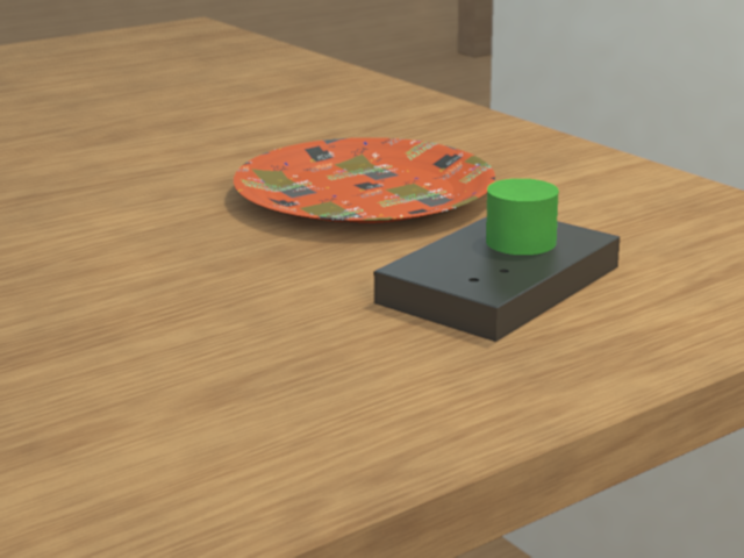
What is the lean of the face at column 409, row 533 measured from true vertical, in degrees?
0
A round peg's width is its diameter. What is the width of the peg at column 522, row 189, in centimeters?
3.1
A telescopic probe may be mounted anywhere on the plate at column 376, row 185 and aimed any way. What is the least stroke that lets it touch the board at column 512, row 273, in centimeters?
2.4
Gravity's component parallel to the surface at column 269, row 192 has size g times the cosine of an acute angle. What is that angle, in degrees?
66
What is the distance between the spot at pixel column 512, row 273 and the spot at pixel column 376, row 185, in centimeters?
16.5
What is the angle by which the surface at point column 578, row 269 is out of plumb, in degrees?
1
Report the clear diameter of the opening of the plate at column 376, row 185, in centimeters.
13.3
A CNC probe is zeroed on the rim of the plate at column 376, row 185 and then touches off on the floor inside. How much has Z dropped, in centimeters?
0.9
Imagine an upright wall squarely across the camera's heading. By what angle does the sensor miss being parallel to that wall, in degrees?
23
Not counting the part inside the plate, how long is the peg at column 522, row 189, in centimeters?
2.5
